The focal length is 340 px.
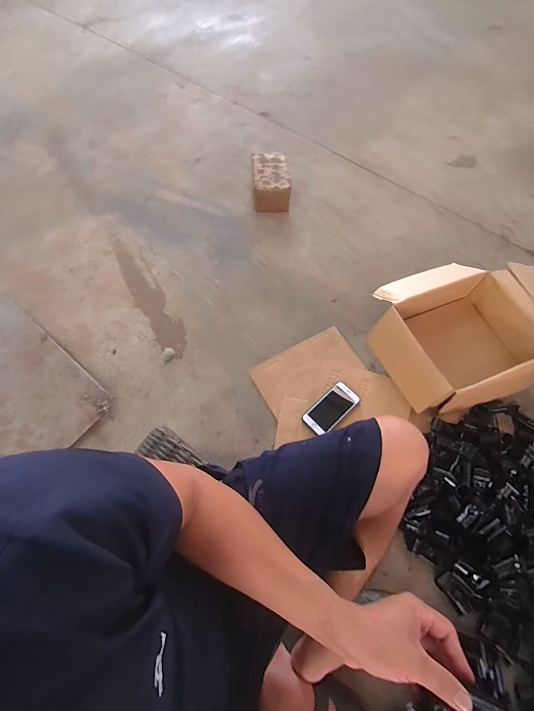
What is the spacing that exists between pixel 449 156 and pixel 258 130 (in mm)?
844

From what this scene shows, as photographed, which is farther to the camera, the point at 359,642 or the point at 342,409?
the point at 342,409

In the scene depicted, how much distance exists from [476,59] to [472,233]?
1.48 m

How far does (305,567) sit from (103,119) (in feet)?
6.15

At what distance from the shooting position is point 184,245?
117.5cm

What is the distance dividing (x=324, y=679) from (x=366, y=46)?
2.49 m

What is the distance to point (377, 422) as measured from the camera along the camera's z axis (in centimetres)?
53.1

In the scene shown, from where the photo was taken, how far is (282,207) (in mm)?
1217

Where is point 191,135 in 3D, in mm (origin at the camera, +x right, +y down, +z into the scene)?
(-329, -966, 1486)

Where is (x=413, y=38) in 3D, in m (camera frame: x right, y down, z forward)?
(0.816, -1.767, 1.891)

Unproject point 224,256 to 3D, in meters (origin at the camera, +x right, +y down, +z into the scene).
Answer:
(-0.146, -0.337, 1.152)

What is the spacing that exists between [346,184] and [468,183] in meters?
0.51

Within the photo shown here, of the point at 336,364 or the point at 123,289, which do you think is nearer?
the point at 336,364

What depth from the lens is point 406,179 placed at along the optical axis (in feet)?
4.61

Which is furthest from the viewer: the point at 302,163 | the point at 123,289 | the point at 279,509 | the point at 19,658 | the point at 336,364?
the point at 302,163

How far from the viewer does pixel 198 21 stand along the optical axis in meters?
1.99

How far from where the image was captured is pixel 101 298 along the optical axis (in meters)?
1.08

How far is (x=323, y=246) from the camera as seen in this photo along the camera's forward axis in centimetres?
119.1

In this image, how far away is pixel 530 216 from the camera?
1347 mm

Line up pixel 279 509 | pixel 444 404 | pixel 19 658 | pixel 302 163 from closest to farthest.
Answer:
pixel 19 658, pixel 279 509, pixel 444 404, pixel 302 163

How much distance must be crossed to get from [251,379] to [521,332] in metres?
0.74

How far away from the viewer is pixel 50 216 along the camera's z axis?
123.2cm

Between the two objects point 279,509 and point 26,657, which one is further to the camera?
point 279,509
